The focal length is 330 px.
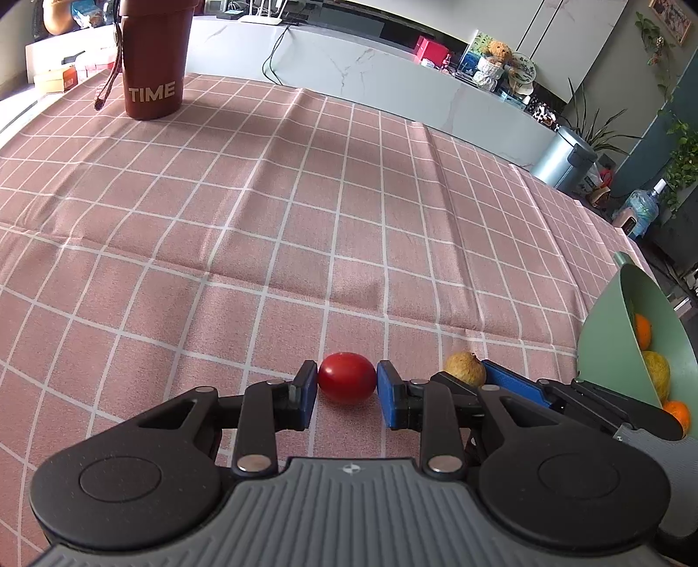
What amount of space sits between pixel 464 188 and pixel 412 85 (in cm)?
128.8

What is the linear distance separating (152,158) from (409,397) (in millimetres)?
275

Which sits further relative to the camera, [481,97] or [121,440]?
[481,97]

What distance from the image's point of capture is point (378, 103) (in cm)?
138.1

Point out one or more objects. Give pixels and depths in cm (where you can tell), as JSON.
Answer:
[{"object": "dark red tumbler", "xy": [152, 66], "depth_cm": 21.7}, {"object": "red tomato", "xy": [347, 377], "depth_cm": 14.3}, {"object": "yellow fruit", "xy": [656, 373]}, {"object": "pink checked tablecloth", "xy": [261, 218], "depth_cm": 22.2}]

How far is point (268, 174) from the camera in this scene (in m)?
0.254

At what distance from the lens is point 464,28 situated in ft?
3.919

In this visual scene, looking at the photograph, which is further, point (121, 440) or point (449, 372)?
point (449, 372)

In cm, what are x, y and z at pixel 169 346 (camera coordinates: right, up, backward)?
(-9.6, -2.9, -15.2)

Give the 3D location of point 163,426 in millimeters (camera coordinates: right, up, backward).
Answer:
(-52, -38, -74)

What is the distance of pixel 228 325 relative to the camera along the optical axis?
170 mm

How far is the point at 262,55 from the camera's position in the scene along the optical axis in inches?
45.96

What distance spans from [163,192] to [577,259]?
46.2cm

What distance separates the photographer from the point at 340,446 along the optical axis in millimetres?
151

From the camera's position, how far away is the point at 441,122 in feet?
4.737

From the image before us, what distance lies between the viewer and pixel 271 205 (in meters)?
0.234

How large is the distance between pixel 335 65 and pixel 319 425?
5.046 ft
